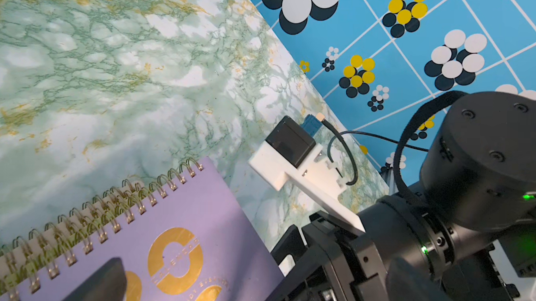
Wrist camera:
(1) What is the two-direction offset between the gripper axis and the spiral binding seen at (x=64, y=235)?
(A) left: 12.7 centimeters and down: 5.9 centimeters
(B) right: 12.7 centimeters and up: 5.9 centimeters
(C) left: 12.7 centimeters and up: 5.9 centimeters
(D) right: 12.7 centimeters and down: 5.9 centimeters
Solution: (A) left: 12.7 centimeters and down: 5.9 centimeters
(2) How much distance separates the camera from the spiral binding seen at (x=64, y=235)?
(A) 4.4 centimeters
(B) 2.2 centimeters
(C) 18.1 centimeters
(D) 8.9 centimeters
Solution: (C) 18.1 centimeters
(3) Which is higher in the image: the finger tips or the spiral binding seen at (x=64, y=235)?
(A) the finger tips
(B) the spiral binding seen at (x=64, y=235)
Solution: (B) the spiral binding seen at (x=64, y=235)
